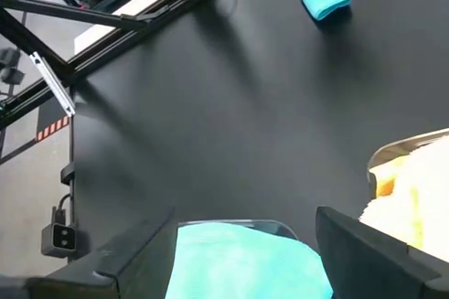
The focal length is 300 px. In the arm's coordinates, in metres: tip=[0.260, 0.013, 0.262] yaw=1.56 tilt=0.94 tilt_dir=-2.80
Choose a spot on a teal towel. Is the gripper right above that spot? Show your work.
Teal towel: pixel (250, 282)
Going straight down, the gripper lands at: (338, 289)
Offset right in the image ≈ -0.051 m
Offset up in the image ≈ -0.006 m, ignoring height (the point only appears above the landing spot because of the viewpoint)
Image right, in the arm's axes = (cos(yaw), sin(yaw)) = (cos(1.56), sin(1.56)) = (0.011, 1.000)
Image up, in the arm's axes = (-sin(yaw), cos(yaw)) = (-1.000, 0.011)
Move = offset right × image right + offset up × image up = -0.051 × (0.011, 1.000) + (-0.006) × (-1.000, 0.011) = (0.005, -0.051) m
New position = tip + move = (0.260, 0.013) + (0.005, -0.051) = (0.265, -0.038) m
Distance to move = √(0.005² + (-0.051)²) = 0.051 m
Lined up (within 0.02 m)? 0.051 ≥ 0.02, so no
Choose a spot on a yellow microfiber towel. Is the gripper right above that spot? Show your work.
Yellow microfiber towel: pixel (441, 207)
Going straight down, the gripper lands at: (338, 289)
Offset right in the image ≈ 0.087 m
Offset up in the image ≈ 0.033 m
Image right, in the arm's axes = (cos(yaw), sin(yaw)) = (cos(1.56), sin(1.56)) = (0.011, 1.000)
Image up, in the arm's axes = (-sin(yaw), cos(yaw)) = (-1.000, 0.011)
Move = offset right × image right + offset up × image up = 0.087 × (0.011, 1.000) + 0.033 × (-1.000, 0.011) = (-0.032, 0.087) m
New position = tip + move = (0.260, 0.013) + (-0.032, 0.087) = (0.228, 0.100) m
Distance to move = √((-0.032)² + 0.087²) = 0.093 m
Lined up (within 0.02 m)? 0.093 ≥ 0.02, so no
